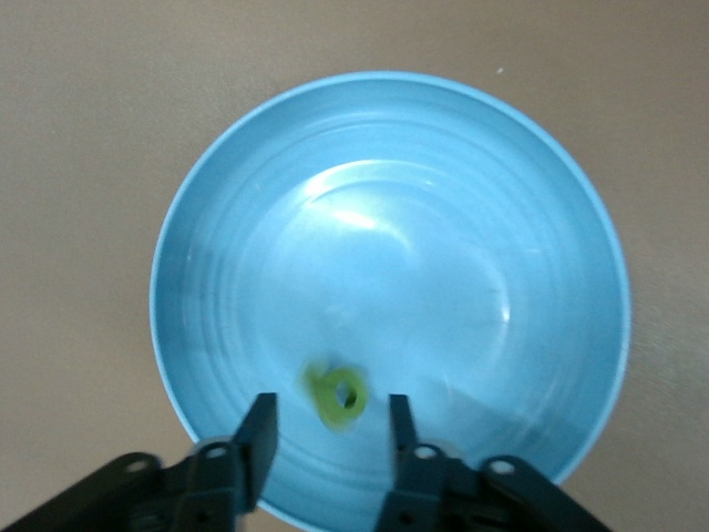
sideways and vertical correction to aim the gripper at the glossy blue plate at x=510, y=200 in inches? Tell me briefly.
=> 2.9 inches right and 3.5 inches up, roughly.
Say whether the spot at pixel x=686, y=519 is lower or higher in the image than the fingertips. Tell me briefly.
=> The spot at pixel x=686, y=519 is lower in the image.
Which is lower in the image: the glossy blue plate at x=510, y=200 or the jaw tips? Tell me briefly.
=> In the image, the jaw tips appear lower than the glossy blue plate at x=510, y=200.
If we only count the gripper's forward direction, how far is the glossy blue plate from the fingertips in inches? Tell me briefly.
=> I'd say 0.8 inches.
